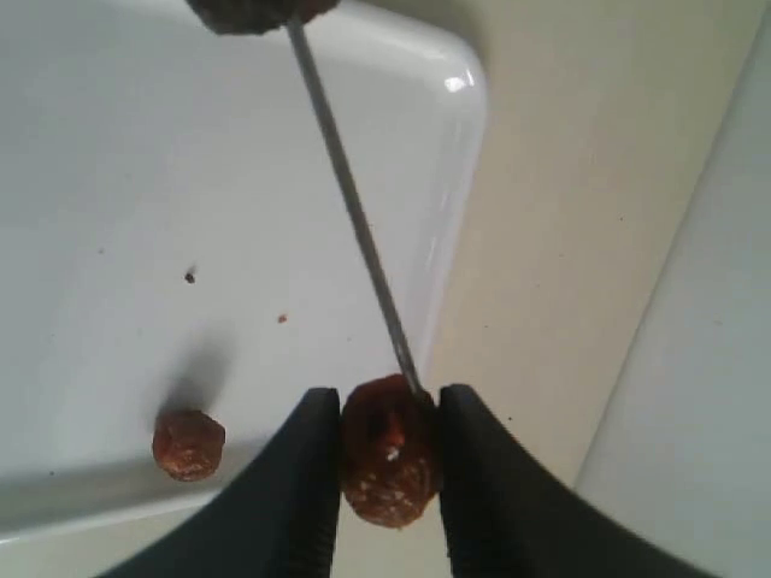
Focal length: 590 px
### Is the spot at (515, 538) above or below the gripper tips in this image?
Below

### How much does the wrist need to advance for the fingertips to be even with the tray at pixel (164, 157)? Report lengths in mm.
92 millimetres

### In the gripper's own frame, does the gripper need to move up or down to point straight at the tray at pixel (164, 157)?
Up

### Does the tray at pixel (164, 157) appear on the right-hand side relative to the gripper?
No

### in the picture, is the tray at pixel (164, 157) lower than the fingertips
No

